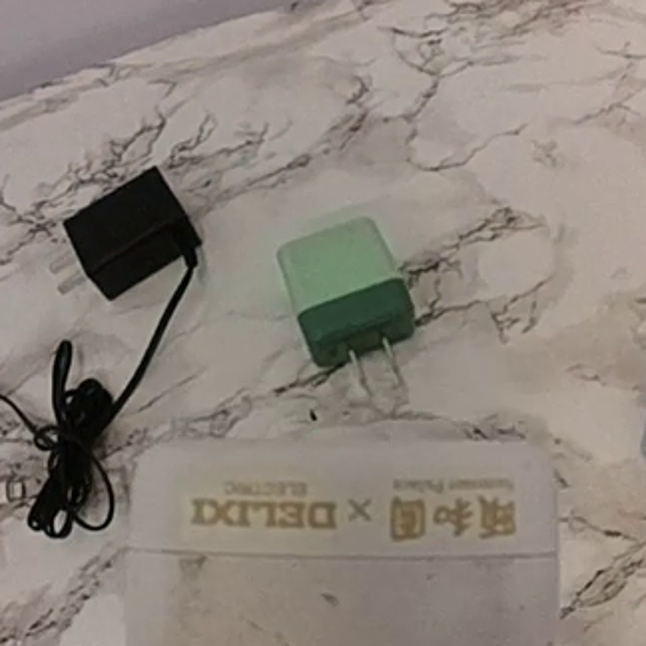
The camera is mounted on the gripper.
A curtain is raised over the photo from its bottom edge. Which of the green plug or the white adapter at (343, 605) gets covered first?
the white adapter
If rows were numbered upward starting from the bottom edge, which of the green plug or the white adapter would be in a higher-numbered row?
the green plug
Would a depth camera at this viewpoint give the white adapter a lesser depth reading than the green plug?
yes
